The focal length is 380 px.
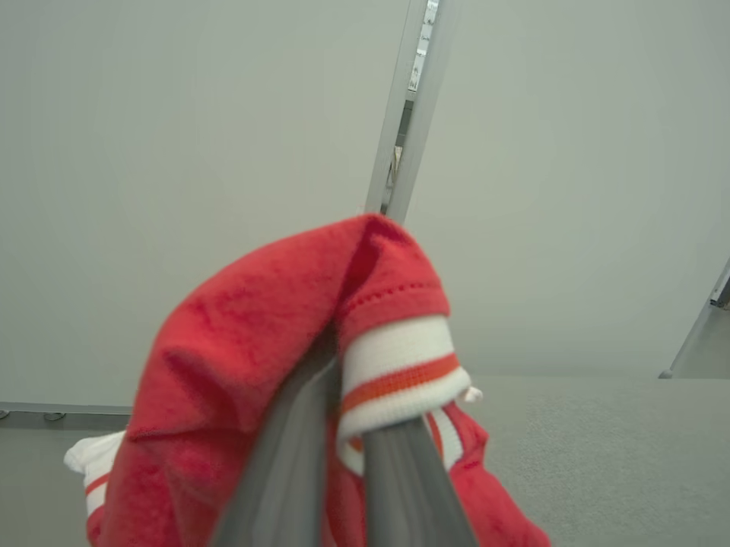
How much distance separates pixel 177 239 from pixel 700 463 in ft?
2.64

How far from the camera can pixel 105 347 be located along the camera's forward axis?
25.49 inches

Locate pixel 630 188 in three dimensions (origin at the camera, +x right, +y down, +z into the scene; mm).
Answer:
(592, -189, 869)

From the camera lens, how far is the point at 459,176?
74.5 cm

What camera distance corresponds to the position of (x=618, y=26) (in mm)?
731

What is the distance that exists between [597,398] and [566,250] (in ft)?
1.32

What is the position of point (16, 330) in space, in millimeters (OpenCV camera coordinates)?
(-616, 102, 589)

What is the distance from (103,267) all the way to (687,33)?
1.23 metres

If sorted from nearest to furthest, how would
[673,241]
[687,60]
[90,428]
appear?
[90,428], [687,60], [673,241]

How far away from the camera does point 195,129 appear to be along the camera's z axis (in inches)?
22.68

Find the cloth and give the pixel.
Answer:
[240,358]

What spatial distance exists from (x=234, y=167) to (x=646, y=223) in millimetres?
934

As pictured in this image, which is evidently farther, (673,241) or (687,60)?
(673,241)

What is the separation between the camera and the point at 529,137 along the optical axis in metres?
0.76

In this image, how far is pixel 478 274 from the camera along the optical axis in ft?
2.74

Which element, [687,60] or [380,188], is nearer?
[380,188]

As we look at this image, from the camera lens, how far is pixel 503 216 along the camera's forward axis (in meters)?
0.80

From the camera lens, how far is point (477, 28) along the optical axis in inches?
25.95
